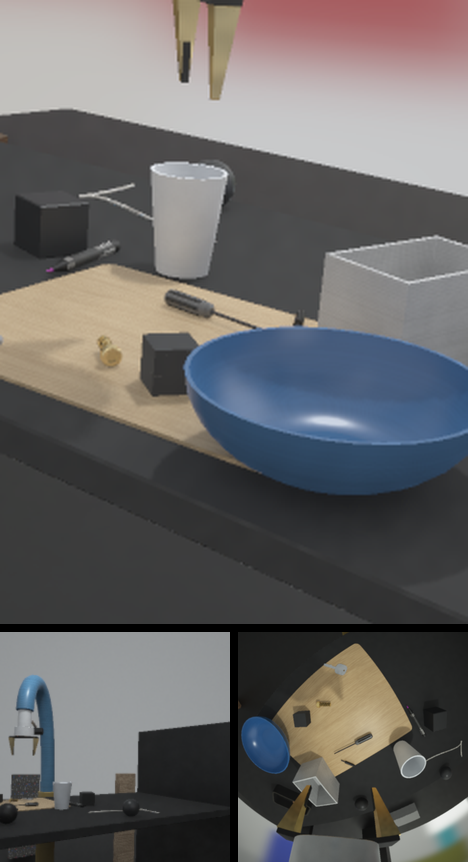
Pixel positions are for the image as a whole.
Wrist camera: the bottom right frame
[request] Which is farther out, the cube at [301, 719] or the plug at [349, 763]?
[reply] the plug
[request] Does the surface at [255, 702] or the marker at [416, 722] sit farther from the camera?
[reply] the surface at [255, 702]
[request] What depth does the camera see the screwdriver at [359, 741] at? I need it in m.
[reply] about 0.305 m
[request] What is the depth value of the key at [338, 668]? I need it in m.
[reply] about 0.222 m
